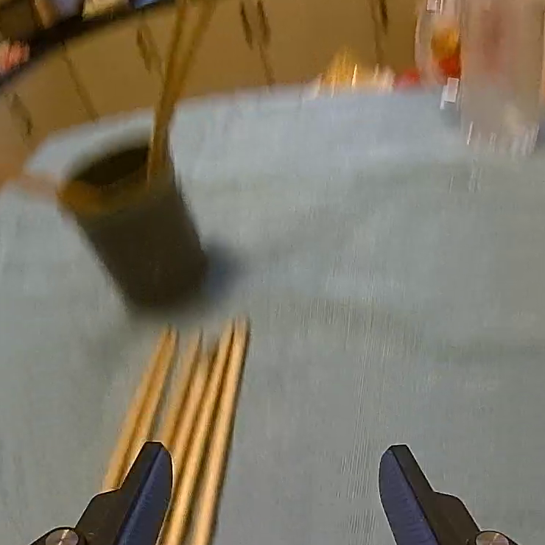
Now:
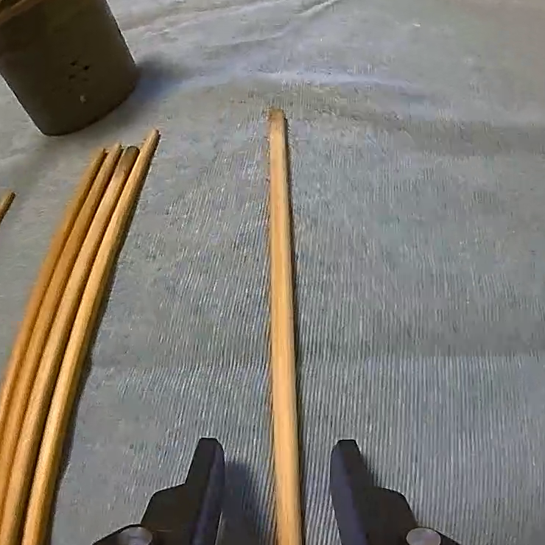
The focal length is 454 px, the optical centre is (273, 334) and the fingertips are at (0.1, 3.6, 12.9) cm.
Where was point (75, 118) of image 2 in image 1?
[152, 294]
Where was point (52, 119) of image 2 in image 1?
[130, 291]
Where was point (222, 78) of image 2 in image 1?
[282, 278]
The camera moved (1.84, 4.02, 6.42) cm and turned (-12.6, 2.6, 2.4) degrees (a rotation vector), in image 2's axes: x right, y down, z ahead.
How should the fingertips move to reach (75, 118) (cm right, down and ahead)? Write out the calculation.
Same point in image 1: (152, 294)
Lens distortion: too large to triangulate
Depth by eye: about 22.4 cm
Right of the camera: about -11.5 cm
Down from the camera: about -12.6 cm
Offset = (right, down, depth) - fingertips = (-11.5, -12.6, 22.4) - (0.1, 3.6, 12.9) = (-11.6, -16.2, 9.5) cm
Between the fingers? no
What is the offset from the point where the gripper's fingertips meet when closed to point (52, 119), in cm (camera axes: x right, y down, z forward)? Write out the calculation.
Same point in image 1: (130, 291)
Lens distortion: too large to triangulate
Depth by eye: about 22.2 cm
Right of the camera: about -13.0 cm
Down from the camera: about -12.6 cm
Offset = (right, down, depth) - fingertips = (-13.0, -12.6, 22.2) - (0.1, 3.6, 12.9) = (-13.1, -16.2, 9.3) cm
Between the fingers? no
